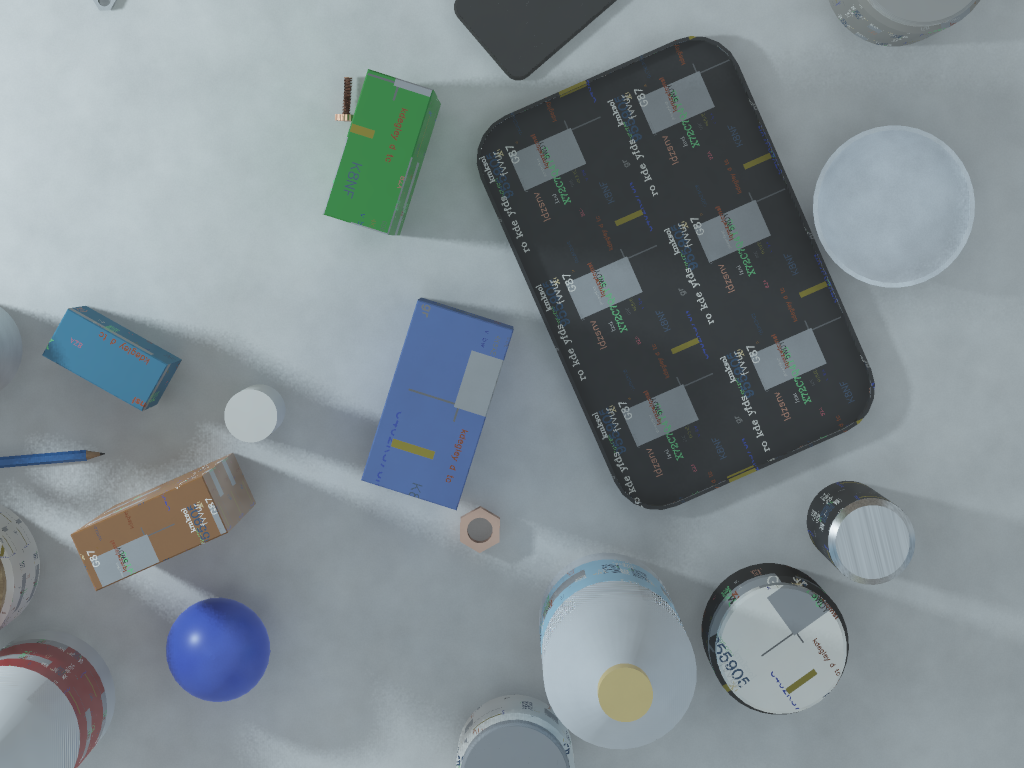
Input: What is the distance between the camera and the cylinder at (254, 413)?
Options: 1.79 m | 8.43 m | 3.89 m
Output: 1.79 m
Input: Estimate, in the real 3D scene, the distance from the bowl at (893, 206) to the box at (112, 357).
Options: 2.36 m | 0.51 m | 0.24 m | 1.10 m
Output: 0.51 m
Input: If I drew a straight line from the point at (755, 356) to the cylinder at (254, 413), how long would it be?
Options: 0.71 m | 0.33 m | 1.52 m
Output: 0.33 m
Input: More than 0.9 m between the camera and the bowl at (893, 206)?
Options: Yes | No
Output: Yes
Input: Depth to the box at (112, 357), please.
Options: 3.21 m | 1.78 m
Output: 1.78 m
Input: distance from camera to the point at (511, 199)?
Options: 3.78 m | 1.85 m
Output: 1.85 m
